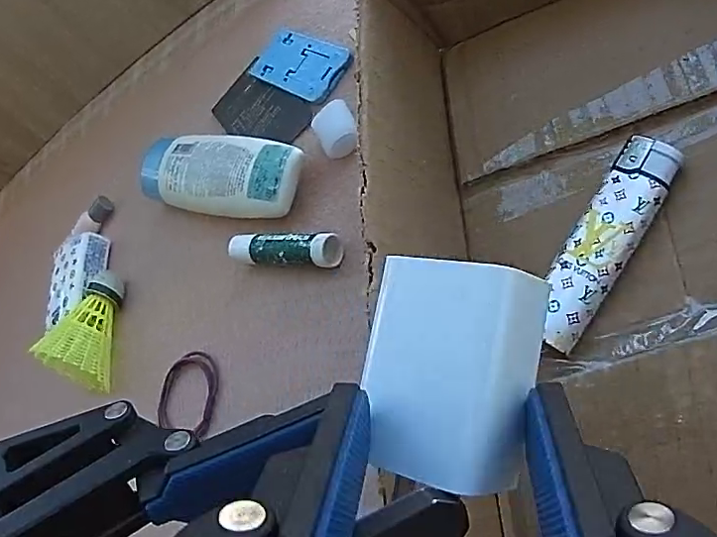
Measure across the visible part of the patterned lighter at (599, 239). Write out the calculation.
Real span ~ 2.2 cm
Opposite edges: (575, 225), (629, 258)
Span in the image = sqrt((629 - 575)**2 + (258 - 225)**2) = 63 px
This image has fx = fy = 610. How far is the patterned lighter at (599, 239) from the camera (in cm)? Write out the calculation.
Depth = focal length * real span / span in the image = 610 * 2.2 / 63 = 21.3 cm
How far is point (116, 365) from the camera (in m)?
0.36
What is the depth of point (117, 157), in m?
0.46
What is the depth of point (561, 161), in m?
0.23
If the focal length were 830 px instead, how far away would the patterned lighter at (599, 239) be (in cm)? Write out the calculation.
Depth = focal length * real span / span in the image = 830 * 2.2 / 63 = 29.0 cm
